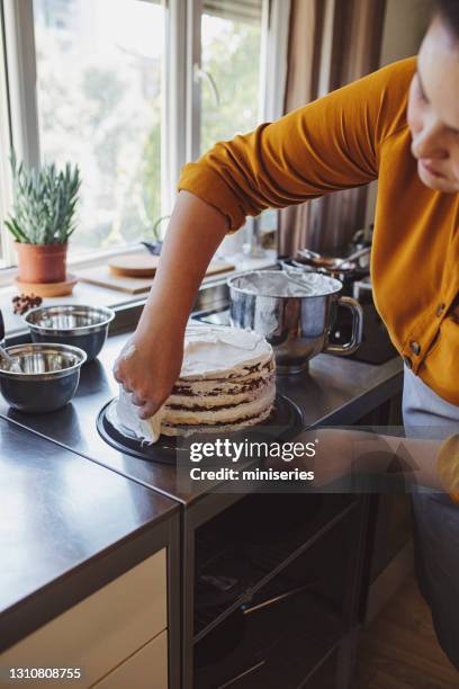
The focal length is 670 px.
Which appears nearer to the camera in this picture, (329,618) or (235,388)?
(235,388)

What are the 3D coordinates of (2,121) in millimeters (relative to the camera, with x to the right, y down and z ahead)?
(-540, -532, 1607)

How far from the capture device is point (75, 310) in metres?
1.40

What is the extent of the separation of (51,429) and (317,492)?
1.65 feet

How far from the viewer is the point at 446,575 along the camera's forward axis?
111 centimetres

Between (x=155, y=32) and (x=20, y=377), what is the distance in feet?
4.32

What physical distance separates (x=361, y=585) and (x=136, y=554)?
0.99 metres

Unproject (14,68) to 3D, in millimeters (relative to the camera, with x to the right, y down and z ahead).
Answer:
(-508, -652, 1592)

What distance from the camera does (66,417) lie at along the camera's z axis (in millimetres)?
1100

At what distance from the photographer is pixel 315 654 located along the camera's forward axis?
4.82 ft

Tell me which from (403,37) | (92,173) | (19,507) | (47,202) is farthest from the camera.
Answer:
(403,37)

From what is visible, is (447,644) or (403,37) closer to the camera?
(447,644)

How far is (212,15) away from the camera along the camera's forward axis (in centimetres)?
206

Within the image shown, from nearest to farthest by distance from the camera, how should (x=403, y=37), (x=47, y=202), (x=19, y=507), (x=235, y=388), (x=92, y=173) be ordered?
(x=19, y=507) → (x=235, y=388) → (x=47, y=202) → (x=92, y=173) → (x=403, y=37)

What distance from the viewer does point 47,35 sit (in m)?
1.66

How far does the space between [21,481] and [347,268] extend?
1260 mm

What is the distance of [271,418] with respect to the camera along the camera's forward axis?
110 cm

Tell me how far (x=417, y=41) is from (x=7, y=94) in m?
1.80

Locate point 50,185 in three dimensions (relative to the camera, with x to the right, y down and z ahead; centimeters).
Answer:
(-41, -36, 154)

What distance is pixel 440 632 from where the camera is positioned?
3.85 feet

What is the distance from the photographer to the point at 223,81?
7.18 ft

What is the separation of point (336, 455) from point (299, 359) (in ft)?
0.89
